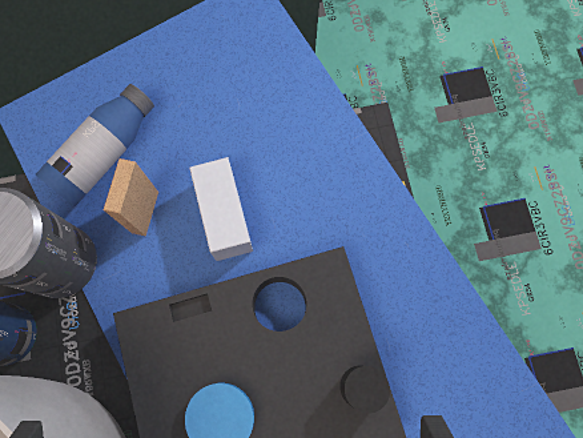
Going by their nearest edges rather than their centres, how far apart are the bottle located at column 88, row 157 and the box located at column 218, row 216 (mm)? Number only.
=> 66
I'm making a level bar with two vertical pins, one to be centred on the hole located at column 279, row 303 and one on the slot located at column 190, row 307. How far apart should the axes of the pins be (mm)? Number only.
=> 73
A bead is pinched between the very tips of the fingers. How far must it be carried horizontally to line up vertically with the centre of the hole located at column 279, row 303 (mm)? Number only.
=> 68
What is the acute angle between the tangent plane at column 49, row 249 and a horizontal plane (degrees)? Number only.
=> 90
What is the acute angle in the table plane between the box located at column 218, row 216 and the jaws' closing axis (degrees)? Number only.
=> 76
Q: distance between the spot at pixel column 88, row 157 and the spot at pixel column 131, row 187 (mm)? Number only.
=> 71
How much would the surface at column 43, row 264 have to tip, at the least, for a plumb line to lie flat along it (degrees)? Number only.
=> 0
